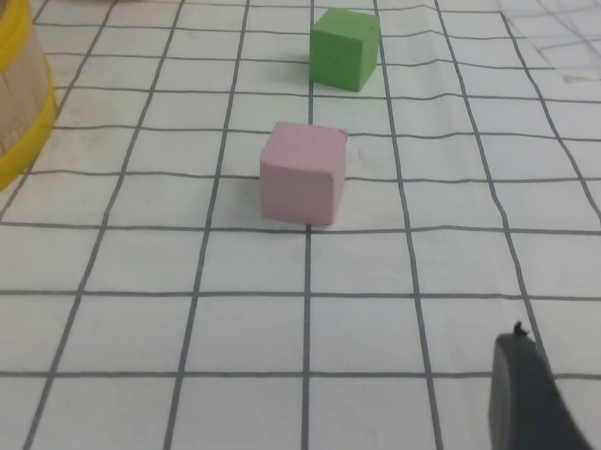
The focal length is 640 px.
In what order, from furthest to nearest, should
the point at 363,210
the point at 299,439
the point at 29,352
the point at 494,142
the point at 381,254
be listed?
the point at 494,142
the point at 363,210
the point at 381,254
the point at 29,352
the point at 299,439

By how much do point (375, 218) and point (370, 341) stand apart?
73 millimetres

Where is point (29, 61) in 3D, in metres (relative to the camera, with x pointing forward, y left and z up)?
(0.332, 0.136, 0.083)

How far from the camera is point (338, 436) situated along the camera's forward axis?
0.226m

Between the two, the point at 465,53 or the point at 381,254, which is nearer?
the point at 381,254

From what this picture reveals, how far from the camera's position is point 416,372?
0.800 feet

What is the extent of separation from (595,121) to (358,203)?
16.1 cm

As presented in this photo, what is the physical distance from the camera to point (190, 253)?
0.291 metres

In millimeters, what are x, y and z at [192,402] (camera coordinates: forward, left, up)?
(236, 39, -65)

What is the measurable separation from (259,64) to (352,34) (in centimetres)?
6.9

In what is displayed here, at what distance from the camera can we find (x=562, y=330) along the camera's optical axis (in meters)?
0.257

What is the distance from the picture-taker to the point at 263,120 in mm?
368

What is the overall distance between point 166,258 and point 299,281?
6.1cm

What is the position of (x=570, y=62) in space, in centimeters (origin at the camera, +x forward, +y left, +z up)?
(41.6, -17.9, 10.8)

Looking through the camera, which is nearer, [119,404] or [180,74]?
[119,404]

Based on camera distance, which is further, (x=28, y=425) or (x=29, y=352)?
(x=29, y=352)

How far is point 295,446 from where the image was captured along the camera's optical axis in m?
0.223

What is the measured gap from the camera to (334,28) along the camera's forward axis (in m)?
0.380

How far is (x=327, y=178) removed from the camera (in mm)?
284

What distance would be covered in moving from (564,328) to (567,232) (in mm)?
60

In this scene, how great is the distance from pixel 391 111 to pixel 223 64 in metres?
0.116

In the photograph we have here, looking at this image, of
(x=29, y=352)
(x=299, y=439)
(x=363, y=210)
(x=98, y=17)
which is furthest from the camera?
(x=98, y=17)

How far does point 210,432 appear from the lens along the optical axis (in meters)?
0.228
